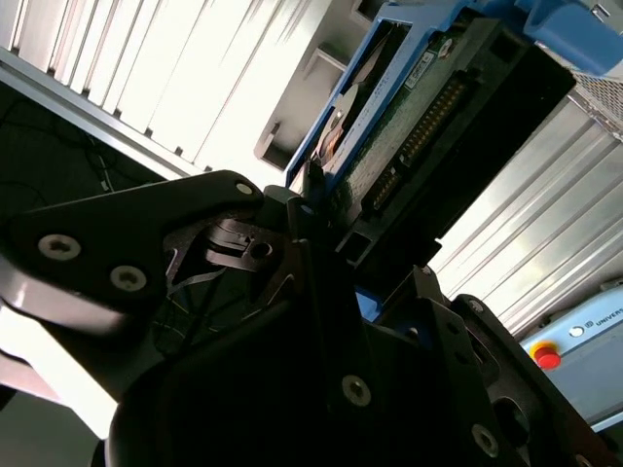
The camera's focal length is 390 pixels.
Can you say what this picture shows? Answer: A black gripper is in front of a dark electronic device with a blue frame and a pin connector, with ridged metal surfaces and part of a light blue control panel behind it.
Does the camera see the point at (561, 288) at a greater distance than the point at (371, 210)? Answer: yes
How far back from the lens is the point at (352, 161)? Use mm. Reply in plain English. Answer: Looking through the camera, the point at (352, 161) is about 145 mm away.
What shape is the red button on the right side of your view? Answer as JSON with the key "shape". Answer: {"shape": "round"}
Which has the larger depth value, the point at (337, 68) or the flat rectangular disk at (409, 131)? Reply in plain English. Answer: Of the point at (337, 68) and the flat rectangular disk at (409, 131), the one with the larger depth is the point at (337, 68).
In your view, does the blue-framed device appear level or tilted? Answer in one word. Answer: Tilted
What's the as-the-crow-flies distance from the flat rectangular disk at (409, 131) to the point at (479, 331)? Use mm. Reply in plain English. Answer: The 3D distance between the flat rectangular disk at (409, 131) and the point at (479, 331) comes to 64 mm.
